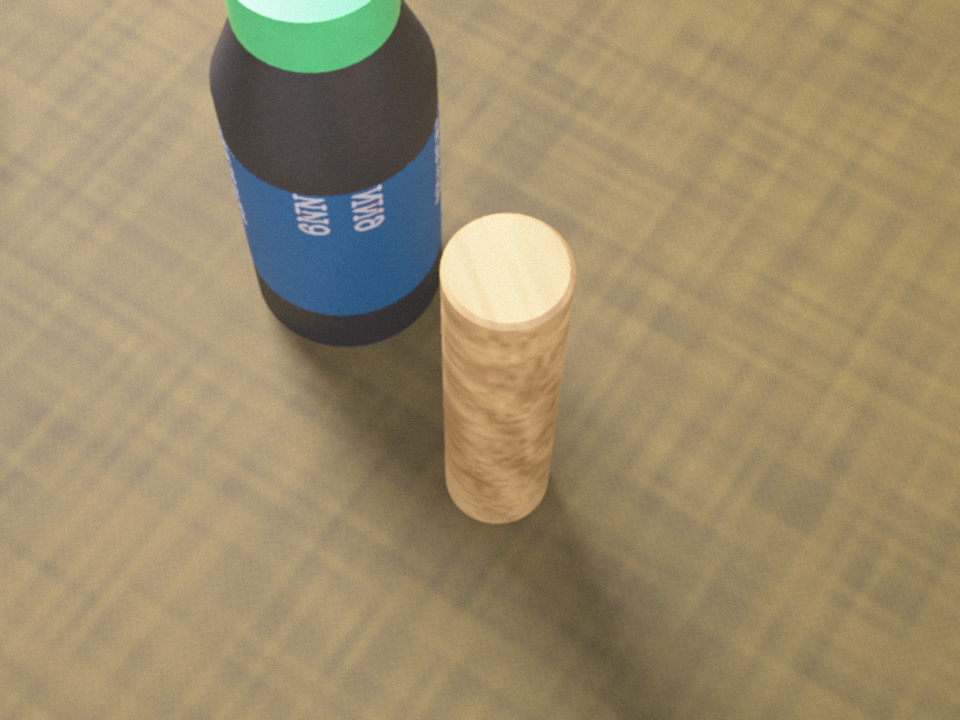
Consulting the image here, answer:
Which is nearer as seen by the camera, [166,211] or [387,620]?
[387,620]

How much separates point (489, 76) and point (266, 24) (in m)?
0.127

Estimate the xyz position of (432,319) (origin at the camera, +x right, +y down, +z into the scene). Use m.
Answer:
(-0.011, -0.009, 0.332)

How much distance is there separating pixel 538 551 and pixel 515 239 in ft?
0.299

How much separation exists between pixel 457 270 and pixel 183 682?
0.369ft

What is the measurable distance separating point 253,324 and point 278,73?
0.293ft

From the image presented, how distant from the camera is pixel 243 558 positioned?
307mm

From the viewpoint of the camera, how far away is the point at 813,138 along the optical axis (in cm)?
35.5

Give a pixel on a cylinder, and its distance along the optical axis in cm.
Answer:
(503, 361), 24.2 cm

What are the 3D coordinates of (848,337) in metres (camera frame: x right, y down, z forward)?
(0.082, -0.005, 0.331)

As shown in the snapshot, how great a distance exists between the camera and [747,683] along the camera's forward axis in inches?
11.66

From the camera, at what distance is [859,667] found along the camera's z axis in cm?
29.8

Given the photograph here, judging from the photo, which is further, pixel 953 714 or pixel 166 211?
pixel 166 211

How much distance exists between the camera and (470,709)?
0.293 m

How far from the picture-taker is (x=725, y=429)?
1.053 feet

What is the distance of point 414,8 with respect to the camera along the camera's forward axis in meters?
0.372

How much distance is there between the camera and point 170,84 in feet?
1.183

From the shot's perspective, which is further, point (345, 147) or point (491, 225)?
point (345, 147)
